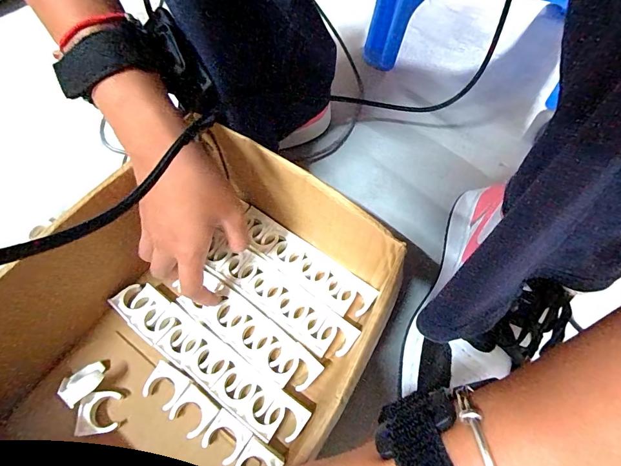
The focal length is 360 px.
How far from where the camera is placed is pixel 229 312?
1.115ft

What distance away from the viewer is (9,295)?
26.3 centimetres

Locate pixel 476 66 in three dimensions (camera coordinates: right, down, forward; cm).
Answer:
(24.7, -24.9, 53.9)

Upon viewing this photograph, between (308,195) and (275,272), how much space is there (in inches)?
3.68

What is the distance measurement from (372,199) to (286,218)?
4.52 inches

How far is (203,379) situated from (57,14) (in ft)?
0.932

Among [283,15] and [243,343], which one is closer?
[283,15]

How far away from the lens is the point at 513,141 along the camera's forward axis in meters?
0.464

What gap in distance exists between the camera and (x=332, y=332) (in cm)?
33.5

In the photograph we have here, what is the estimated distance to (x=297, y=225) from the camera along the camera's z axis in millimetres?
361

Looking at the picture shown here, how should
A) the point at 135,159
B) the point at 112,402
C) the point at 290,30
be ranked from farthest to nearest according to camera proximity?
1. the point at 112,402
2. the point at 290,30
3. the point at 135,159

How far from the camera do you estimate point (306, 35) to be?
0.295m

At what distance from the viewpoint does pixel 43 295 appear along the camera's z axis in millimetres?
288

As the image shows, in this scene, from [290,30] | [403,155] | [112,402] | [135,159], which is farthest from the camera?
[403,155]

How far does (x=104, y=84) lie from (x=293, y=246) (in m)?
0.213

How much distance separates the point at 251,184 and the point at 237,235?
76 mm

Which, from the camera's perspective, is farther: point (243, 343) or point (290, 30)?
point (243, 343)

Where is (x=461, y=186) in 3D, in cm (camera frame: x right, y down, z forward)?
(18.3, -5.7, 43.9)

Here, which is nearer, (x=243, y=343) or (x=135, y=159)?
(x=135, y=159)

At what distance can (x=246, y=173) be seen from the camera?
1.097ft

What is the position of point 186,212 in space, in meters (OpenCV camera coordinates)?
(-0.087, -0.015, 0.255)

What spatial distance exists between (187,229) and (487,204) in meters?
0.263

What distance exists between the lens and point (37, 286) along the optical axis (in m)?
0.279
